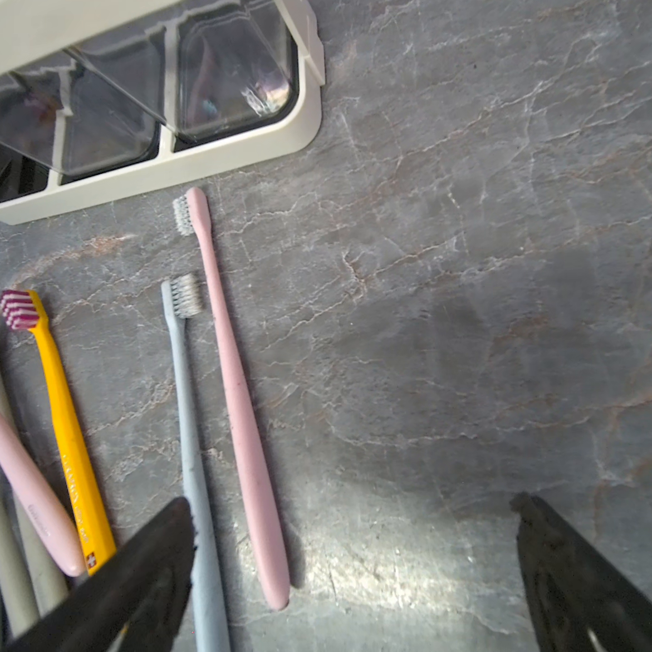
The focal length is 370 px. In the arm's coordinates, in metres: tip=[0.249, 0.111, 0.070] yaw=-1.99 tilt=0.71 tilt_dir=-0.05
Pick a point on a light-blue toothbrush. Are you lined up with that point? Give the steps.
Light-blue toothbrush: at (181, 295)
Spot straight below the gripper: (399, 472)
Error right in the image ≈ -0.106 m
Error up in the image ≈ 0.072 m
Image right, in the arm's axes = (cos(yaw), sin(yaw)) = (cos(-1.99), sin(-1.99)) = (-0.407, -0.913)
Image up, in the arm's axes = (-sin(yaw), cos(yaw)) = (0.913, -0.407)
Move = error right × image right + error up × image up = -0.106 × (-0.407, -0.913) + 0.072 × (0.913, -0.407) = (0.109, 0.067) m
Goal = tip + move = (0.249, 0.111) + (0.109, 0.067) = (0.358, 0.178) m
Distance to move = √(0.109² + 0.067²) = 0.128 m
Lined up (within 0.02 m)? 0.128 ≥ 0.02, so no
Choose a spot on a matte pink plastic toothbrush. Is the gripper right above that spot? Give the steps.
Matte pink plastic toothbrush: at (192, 207)
Spot straight below the gripper: (399, 472)
Error right in the image ≈ -0.102 m
Error up in the image ≈ 0.114 m
Image right, in the arm's axes = (cos(yaw), sin(yaw)) = (cos(-1.99), sin(-1.99)) = (-0.407, -0.913)
Image up, in the arm's axes = (-sin(yaw), cos(yaw)) = (0.913, -0.407)
Move = error right × image right + error up × image up = -0.102 × (-0.407, -0.913) + 0.114 × (0.913, -0.407) = (0.146, 0.047) m
Goal = tip + move = (0.249, 0.111) + (0.146, 0.047) = (0.395, 0.158) m
Distance to move = √(0.146² + 0.047²) = 0.153 m
Lined up (within 0.02 m)? 0.153 ≥ 0.02, so no
